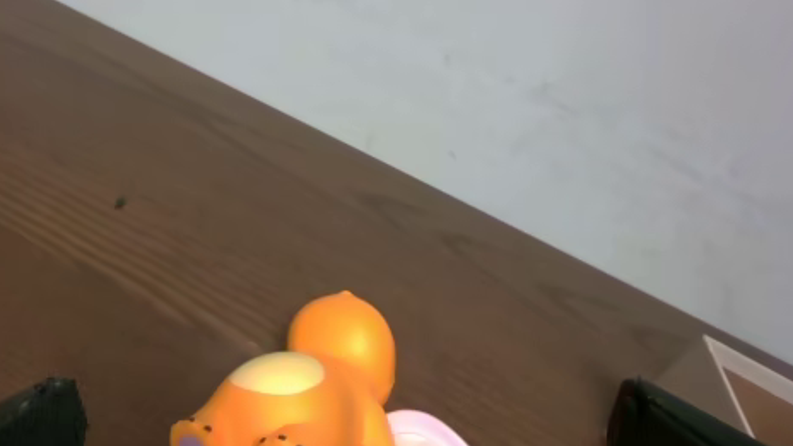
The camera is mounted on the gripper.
> As a diptych made by cutting this image in two, which panel shows the part of the box at (778, 392), right or left?
right
> To drop the box at (778, 392) out of the shot soonest, which way should the camera pan, left or right?
left
